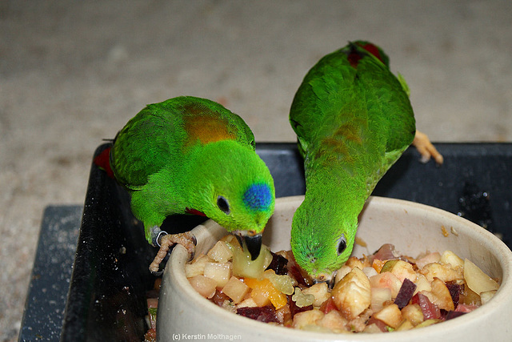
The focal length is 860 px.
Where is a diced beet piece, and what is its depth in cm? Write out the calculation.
Pixel: (259, 313)
Opposite edges: (237, 311), (277, 316)
Size in the image = √((277 - 237)² + (316 - 311)²) = 40 px
Physical size ≈ 1.3 cm
Distance from the camera = focal length · physical size / size in the image = 860 · 1.3 / 40 = 27.9 cm
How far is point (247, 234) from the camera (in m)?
0.297
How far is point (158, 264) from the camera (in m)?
0.336
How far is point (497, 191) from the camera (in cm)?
35.2
